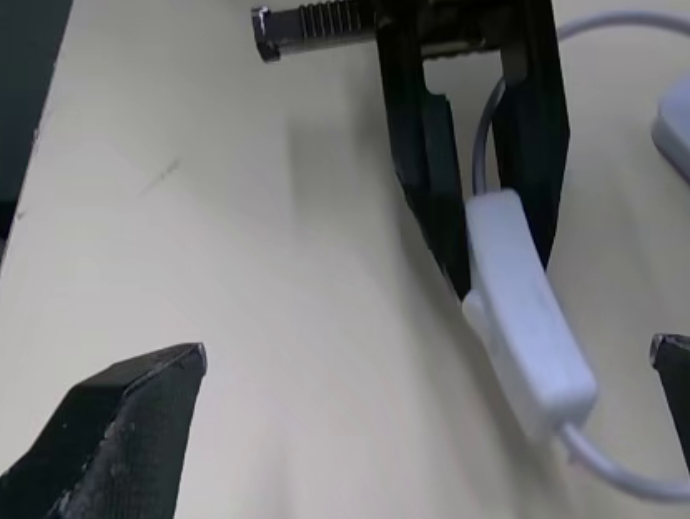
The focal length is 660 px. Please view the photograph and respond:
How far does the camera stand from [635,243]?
219mm

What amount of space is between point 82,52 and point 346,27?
119 millimetres

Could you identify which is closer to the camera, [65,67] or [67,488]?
[67,488]

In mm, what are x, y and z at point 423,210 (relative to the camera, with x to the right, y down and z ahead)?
(20, -12, 168)

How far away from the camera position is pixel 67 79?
0.244 meters

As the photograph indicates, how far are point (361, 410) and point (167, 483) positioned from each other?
10.2cm

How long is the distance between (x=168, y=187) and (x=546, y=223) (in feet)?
0.400

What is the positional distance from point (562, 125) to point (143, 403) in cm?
13.2

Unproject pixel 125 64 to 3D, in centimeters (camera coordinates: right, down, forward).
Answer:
(-8.1, -7.2, 24.9)

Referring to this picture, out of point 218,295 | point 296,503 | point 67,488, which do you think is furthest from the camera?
point 218,295

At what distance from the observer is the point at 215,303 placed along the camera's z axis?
0.645 ft

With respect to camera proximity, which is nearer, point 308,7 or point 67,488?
point 67,488

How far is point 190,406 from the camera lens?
0.310 feet

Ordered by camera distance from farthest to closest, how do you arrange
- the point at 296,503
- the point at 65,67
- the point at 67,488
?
the point at 65,67
the point at 296,503
the point at 67,488

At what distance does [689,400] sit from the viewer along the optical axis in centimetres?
9.1

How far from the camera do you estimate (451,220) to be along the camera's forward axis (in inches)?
6.49

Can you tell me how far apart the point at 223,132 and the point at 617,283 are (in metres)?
0.142

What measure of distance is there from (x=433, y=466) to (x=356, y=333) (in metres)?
0.044

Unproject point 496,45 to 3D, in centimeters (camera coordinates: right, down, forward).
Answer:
(4.2, -5.9, 18.5)

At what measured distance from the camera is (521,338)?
0.455ft

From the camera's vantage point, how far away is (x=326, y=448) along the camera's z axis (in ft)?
0.574

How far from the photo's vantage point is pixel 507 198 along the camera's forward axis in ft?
0.522

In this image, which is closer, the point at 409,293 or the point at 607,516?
the point at 607,516
